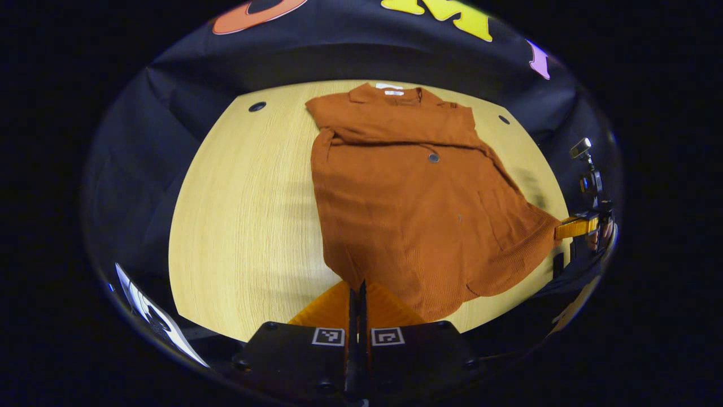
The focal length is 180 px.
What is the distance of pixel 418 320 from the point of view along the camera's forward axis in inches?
2.83

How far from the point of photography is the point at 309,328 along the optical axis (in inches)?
2.43

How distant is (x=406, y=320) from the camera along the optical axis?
74mm

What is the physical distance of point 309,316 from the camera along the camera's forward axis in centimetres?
7.8

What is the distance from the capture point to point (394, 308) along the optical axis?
0.088 meters

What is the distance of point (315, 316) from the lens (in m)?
0.079
